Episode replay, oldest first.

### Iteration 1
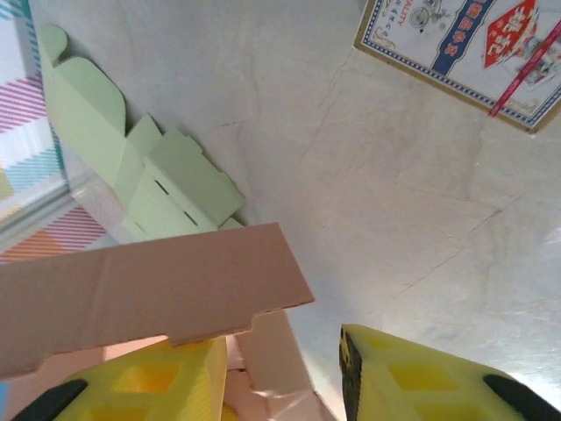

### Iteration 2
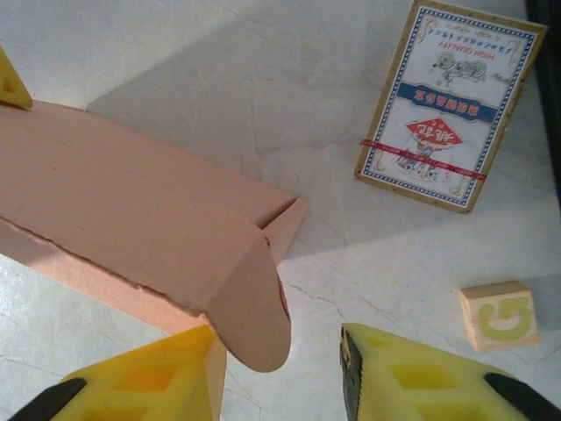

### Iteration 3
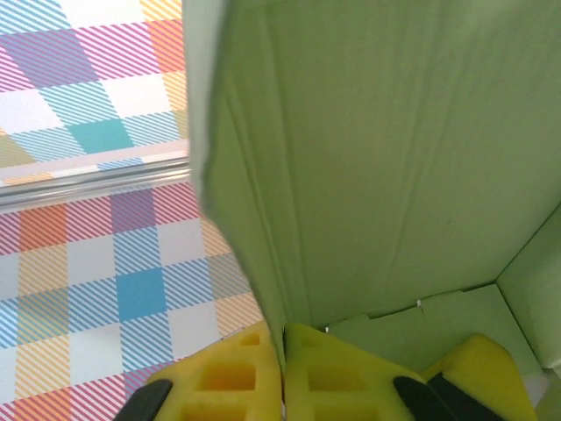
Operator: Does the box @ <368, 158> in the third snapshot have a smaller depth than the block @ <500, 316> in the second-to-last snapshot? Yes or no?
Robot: yes
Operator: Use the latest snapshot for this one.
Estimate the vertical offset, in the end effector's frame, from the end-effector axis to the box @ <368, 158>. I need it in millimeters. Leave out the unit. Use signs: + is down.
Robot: -46
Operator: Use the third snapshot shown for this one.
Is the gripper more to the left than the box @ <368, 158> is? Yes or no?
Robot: yes
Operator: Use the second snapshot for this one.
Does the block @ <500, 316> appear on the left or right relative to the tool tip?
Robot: right
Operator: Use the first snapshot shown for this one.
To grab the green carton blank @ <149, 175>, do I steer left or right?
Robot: left
